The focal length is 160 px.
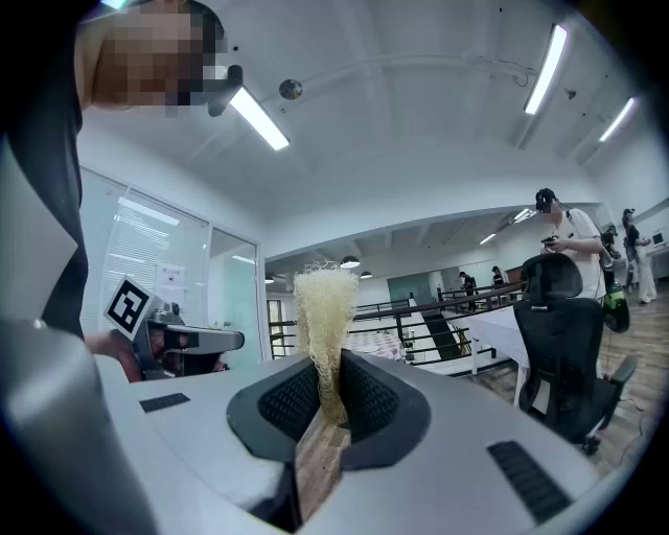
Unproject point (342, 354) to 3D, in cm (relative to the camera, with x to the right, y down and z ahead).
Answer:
(0.5, 5.5, 9.4)

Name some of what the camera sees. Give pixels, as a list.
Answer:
- sheet (170, 277)
- glass wall (130, 246)

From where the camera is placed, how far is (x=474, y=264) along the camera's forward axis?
4.66 metres

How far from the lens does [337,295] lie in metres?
0.09

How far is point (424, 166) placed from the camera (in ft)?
6.43

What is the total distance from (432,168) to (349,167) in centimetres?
131.6

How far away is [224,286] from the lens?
1.99 m

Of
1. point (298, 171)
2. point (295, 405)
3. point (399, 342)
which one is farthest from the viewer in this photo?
point (298, 171)

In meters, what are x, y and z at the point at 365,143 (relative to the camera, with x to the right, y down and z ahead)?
(0.481, -2.007, 2.082)

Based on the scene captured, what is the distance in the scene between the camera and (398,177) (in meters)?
2.08

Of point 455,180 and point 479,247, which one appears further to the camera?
point 479,247

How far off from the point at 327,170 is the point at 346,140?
24.09 inches

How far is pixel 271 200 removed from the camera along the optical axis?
2.86 m

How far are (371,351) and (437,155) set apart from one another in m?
2.91

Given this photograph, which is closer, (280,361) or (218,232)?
(280,361)

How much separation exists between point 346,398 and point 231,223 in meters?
2.57

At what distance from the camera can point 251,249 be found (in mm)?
2439

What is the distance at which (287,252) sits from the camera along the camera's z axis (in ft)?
8.21
